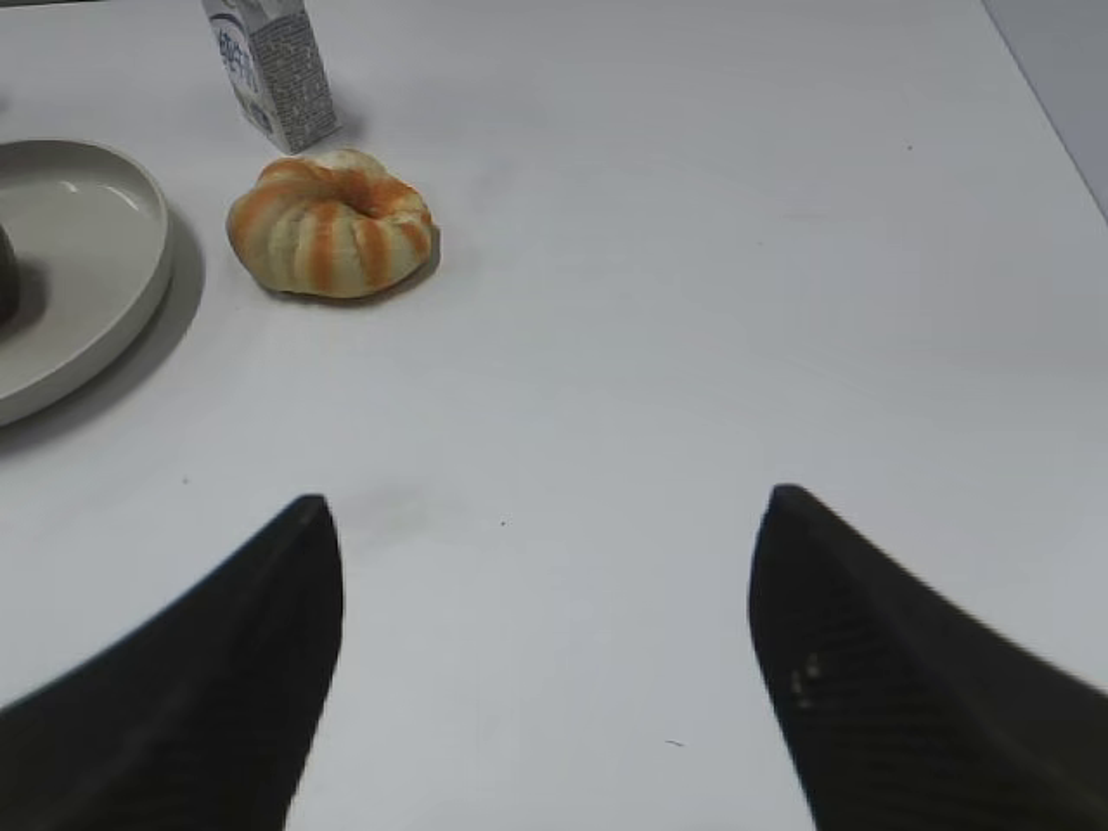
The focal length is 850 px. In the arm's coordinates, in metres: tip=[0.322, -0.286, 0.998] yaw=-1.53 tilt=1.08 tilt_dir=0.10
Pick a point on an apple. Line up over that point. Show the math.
Apple: at (9, 276)
Going straight down, the gripper lands: below the image
Error right in the image ~ -0.291 m
Error up in the image ~ 0.262 m
Image right, in the arm's axes = (cos(yaw), sin(yaw)) = (cos(-1.53), sin(-1.53)) = (0.041, -0.999)
Image up, in the arm's axes = (-sin(yaw), cos(yaw)) = (0.999, 0.041)
Move = error right * image right + error up * image up = -0.291 * (0.041, -0.999) + 0.262 * (0.999, 0.041) = (0.250, 0.301) m
New position = tip + move = (0.322, -0.286) + (0.250, 0.301) = (0.572, 0.015) m
Length of the move = sqrt(0.250**2 + 0.301**2) = 0.391 m
Already lined up (within 0.02 m)? 0.391 >= 0.02, so no
